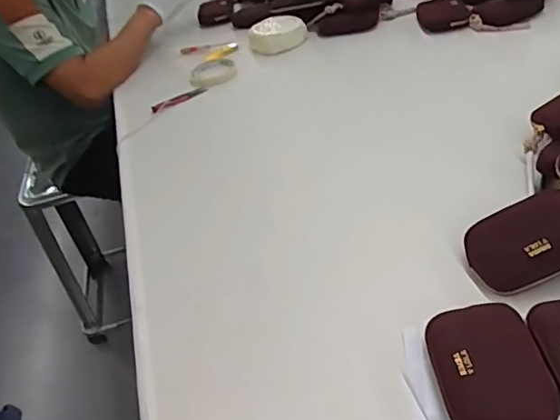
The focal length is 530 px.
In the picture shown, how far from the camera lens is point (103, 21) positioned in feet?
4.31

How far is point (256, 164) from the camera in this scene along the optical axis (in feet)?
3.35

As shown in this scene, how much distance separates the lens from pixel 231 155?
3.296 feet

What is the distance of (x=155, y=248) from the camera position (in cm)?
99.2

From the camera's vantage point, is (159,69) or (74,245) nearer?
(159,69)

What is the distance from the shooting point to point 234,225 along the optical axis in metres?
1.02

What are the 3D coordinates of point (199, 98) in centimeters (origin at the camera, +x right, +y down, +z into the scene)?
(-14.6, -20.1, 96.0)

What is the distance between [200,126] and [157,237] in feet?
0.72

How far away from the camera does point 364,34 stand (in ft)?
3.41

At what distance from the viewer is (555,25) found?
92.0 cm

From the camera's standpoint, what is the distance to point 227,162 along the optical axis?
3.297 feet

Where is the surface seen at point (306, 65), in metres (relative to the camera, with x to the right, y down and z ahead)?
(0.052, -0.286, 1.050)

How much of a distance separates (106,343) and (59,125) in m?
0.83

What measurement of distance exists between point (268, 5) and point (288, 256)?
23.24 inches

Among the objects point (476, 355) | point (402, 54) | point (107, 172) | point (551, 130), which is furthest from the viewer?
point (107, 172)

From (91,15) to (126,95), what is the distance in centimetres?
29.2

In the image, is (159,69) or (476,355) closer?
(476,355)

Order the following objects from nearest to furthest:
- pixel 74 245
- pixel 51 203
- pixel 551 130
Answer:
1. pixel 551 130
2. pixel 51 203
3. pixel 74 245

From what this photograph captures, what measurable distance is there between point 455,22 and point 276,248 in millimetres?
539

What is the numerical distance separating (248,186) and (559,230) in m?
0.62

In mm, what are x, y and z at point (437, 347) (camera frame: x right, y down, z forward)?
(136, 119, 449)

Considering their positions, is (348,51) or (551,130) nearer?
(551,130)

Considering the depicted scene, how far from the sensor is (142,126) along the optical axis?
921 millimetres
